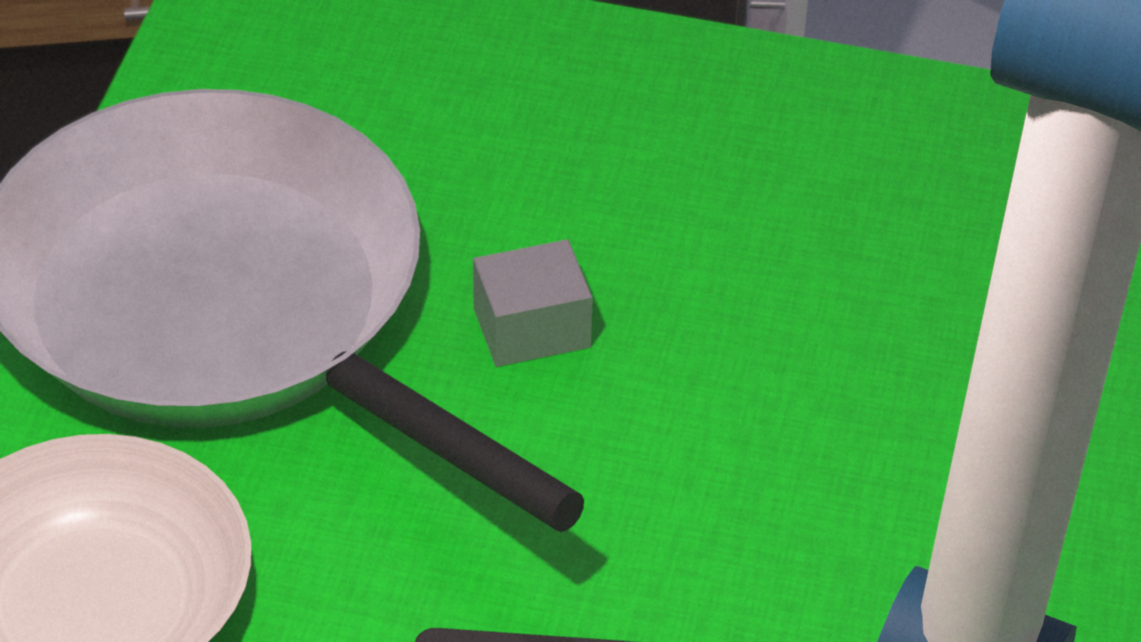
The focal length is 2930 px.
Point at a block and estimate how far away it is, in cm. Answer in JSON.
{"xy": [532, 302], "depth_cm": 156.3}
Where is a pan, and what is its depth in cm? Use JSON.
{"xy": [226, 272], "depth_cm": 162.5}
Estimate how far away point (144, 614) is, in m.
1.463
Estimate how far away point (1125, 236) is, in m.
1.046
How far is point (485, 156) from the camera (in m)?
1.698
